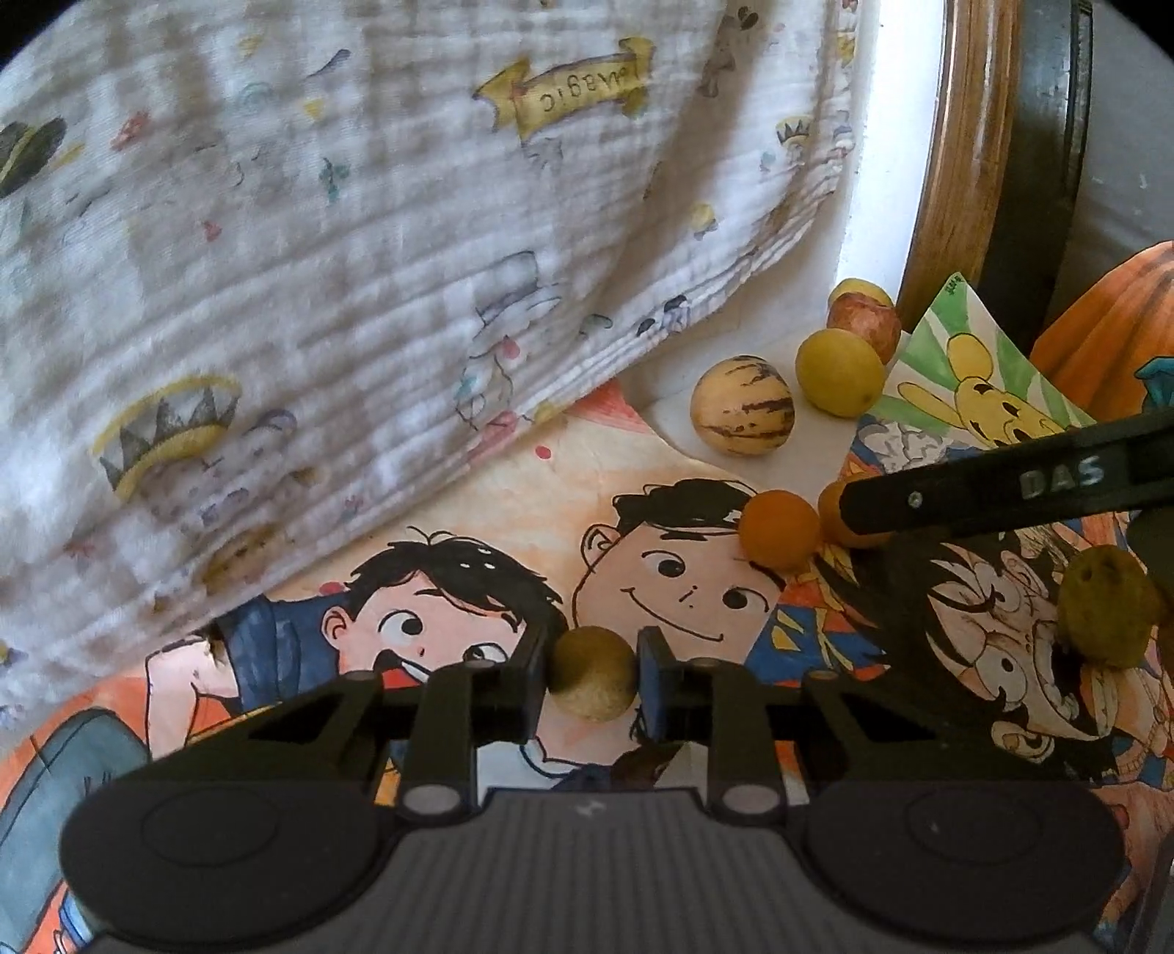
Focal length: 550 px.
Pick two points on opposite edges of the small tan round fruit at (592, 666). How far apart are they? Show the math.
Physical span ≈ 2.6 cm
Edge pixels: (592, 626), (592, 722)
Span in pixels = 722 - 626 = 96 px
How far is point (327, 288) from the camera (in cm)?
11.0
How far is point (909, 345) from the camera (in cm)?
40.1
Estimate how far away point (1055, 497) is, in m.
0.100
